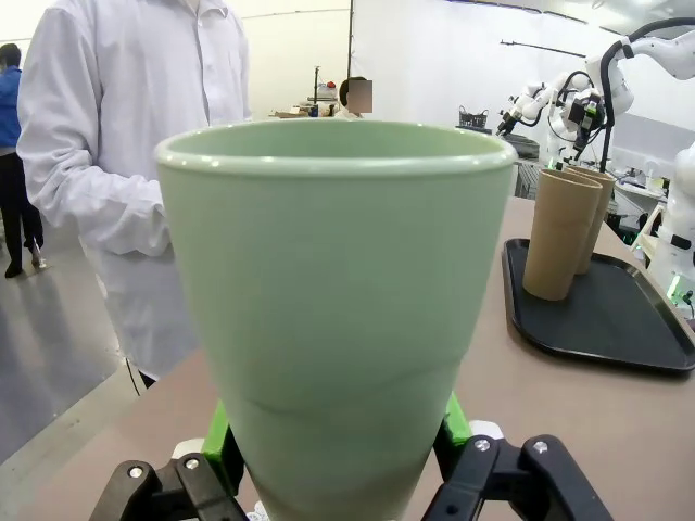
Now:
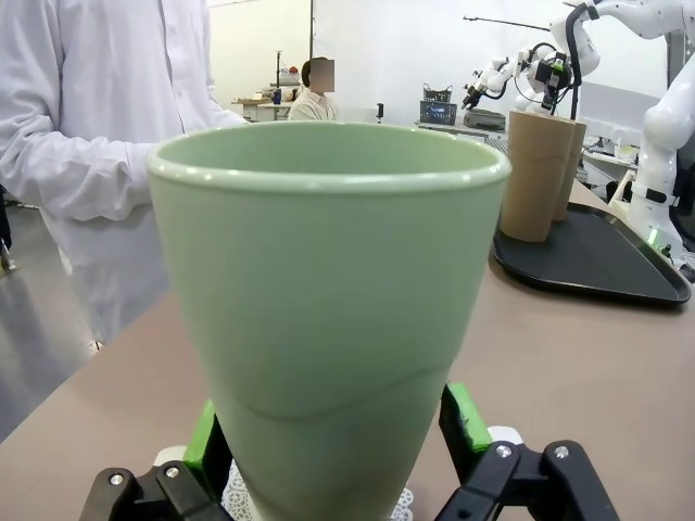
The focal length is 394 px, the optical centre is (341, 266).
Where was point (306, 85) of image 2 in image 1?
[344, 104]
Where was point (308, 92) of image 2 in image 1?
[346, 112]
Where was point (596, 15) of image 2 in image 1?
[631, 54]
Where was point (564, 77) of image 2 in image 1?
[596, 119]
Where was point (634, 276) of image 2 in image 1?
[647, 339]
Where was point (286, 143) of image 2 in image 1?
moved
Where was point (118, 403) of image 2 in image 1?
[156, 452]
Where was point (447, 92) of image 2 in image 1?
[483, 116]
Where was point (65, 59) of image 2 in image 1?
[103, 95]
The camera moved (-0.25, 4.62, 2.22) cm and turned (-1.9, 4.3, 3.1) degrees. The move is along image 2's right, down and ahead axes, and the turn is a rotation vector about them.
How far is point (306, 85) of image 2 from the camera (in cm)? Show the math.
Same point in image 1: (344, 104)
Lens distortion: too large to triangulate
Estimated depth ≈ 265.7 cm
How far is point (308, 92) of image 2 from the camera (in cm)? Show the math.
Same point in image 1: (346, 112)
Lens distortion: too large to triangulate
Estimated depth ≈ 263.2 cm
